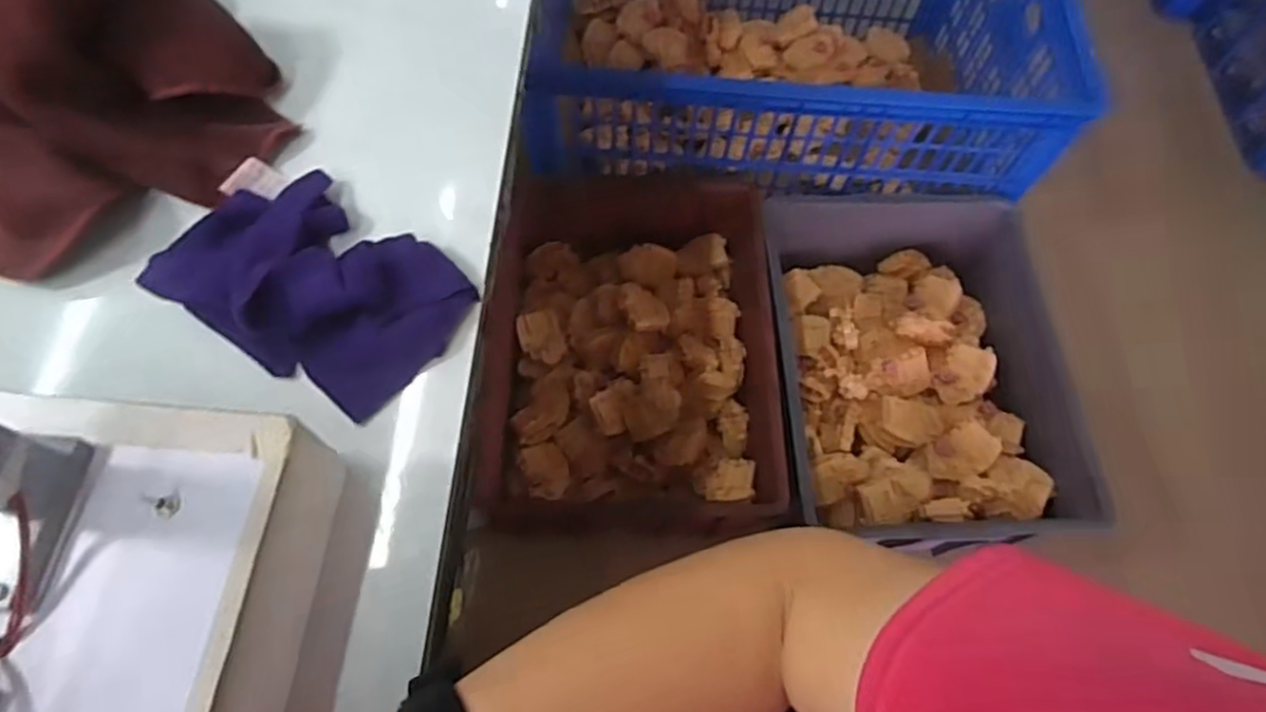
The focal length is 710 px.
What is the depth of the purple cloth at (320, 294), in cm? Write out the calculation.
Edges: (204, 215), (429, 363)
True size ~ 15.2 cm
Apparent size = sqrt((429 - 204)**2 + (363 - 215)**2) = 269 px
Depth = focal length * true size / apparent size = 710 * 15.2 / 269 = 40.1 cm
